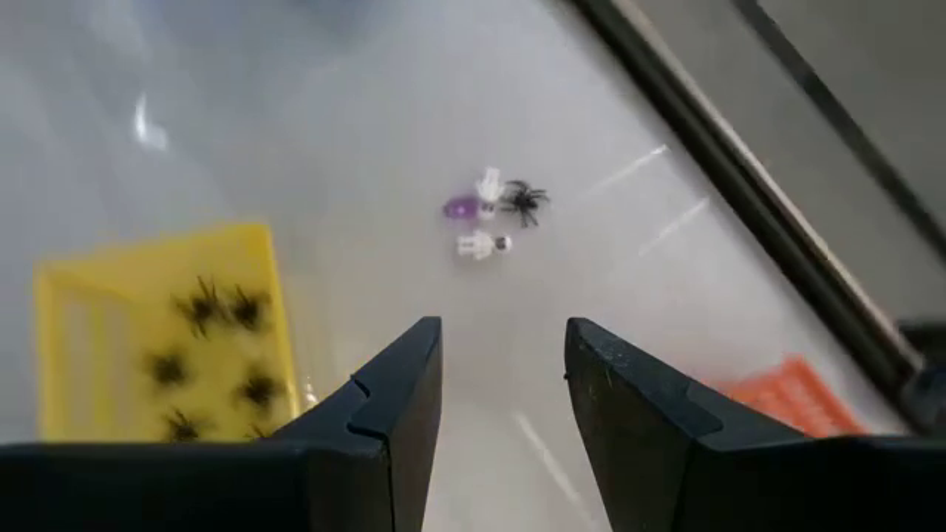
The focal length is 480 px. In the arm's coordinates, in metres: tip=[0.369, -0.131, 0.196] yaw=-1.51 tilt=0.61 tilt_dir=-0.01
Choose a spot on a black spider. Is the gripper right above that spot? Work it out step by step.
Black spider: pixel (521, 200)
Where the gripper would land: (471, 370)
Error right in the image ≈ 0.032 m
Error up in the image ≈ 0.110 m
Image right, in the arm's axes = (cos(yaw), sin(yaw)) = (cos(-1.51), sin(-1.51)) = (0.061, -0.998)
Image up, in the arm's axes = (-sin(yaw), cos(yaw)) = (0.998, 0.061)
Move = error right · image right + error up · image up = 0.032 · (0.061, -0.998) + 0.110 · (0.998, 0.061) = (0.112, -0.025) m
Target = tip + move = (0.369, -0.131) + (0.112, -0.025) = (0.481, -0.156) m
Distance to move = √(0.112² + (-0.025)²) = 0.115 m
Lined up (within 0.02 m)? 0.115 ≥ 0.02, so no
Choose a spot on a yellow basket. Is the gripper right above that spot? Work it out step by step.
Yellow basket: pixel (158, 374)
Where the gripper would land: (471, 370)
Error right in the image ≈ -0.183 m
Error up in the image ≈ -0.004 m
Image right, in the arm's axes = (cos(yaw), sin(yaw)) = (cos(-1.51), sin(-1.51)) = (0.061, -0.998)
Image up, in the arm's axes = (-sin(yaw), cos(yaw)) = (0.998, 0.061)
Move = error right · image right + error up · image up = -0.183 · (0.061, -0.998) + (-0.004) · (0.998, 0.061) = (-0.015, 0.182) m
Target = tip + move = (0.369, -0.131) + (-0.015, 0.182) = (0.354, 0.051) m
Distance to move = √((-0.015)² + 0.182²) = 0.183 m
Lined up (within 0.02 m)? 0.183 ≥ 0.02, so no
